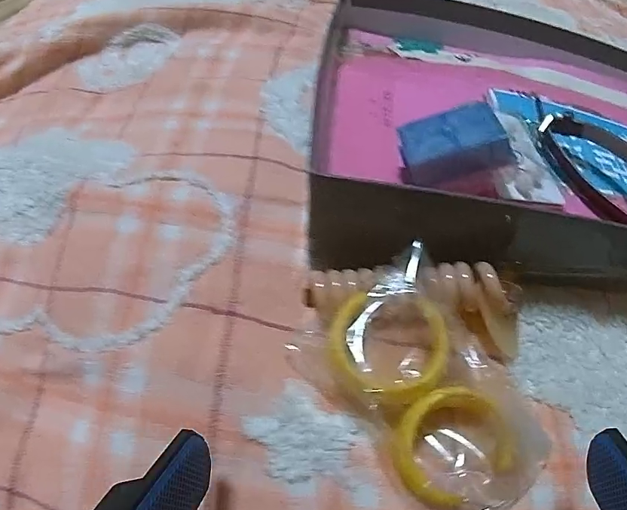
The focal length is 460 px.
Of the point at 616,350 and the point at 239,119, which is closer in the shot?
the point at 616,350

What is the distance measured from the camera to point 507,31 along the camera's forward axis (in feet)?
0.978

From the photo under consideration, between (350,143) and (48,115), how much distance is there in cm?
18.9

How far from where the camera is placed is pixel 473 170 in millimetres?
172

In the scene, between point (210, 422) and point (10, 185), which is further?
point (10, 185)

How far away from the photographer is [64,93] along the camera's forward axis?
26.2 cm

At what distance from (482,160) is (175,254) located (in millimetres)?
122

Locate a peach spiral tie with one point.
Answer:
(471, 288)

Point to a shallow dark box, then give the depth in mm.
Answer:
(548, 240), 147 mm

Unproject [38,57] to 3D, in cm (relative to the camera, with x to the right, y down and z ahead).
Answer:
(-20.3, -14.4, 27.0)

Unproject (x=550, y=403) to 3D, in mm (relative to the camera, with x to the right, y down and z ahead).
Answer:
(81, 51, 140)

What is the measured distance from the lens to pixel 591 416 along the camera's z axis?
13.6cm

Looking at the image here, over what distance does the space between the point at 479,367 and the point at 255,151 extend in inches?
5.36

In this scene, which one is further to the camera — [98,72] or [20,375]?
[98,72]

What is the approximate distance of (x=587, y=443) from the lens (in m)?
0.130

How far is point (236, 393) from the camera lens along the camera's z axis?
0.140 meters

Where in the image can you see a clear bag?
(419, 386)

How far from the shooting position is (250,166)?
20.4 centimetres

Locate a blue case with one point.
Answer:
[450, 138]

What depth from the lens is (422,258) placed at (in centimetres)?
14.7

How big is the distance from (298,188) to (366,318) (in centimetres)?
7.6
